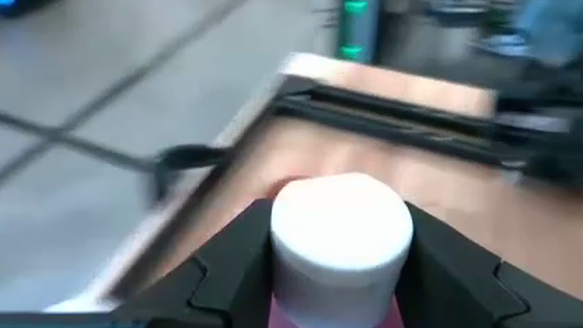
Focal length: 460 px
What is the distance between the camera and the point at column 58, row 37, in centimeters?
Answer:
273.0
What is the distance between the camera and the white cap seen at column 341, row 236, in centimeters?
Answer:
8.3
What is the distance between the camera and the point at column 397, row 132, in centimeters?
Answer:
59.2
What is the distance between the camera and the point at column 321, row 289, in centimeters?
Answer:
8.1
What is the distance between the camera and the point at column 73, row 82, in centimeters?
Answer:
233.1
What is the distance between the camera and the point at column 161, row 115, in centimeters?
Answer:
210.2
